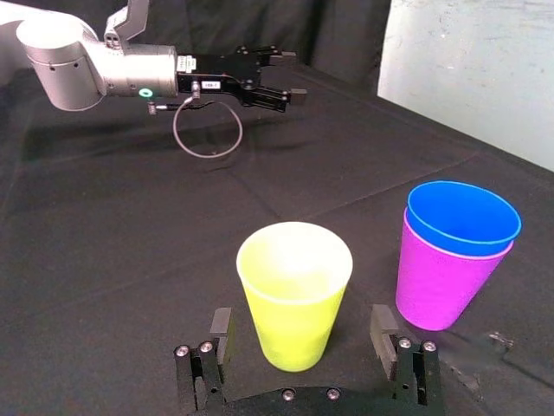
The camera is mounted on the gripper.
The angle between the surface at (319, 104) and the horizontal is 0 degrees.
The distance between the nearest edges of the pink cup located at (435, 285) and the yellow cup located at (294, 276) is 4.5 cm.
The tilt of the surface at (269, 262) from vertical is 15 degrees.
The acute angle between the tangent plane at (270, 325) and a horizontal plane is 82 degrees.
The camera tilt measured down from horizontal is 36 degrees.
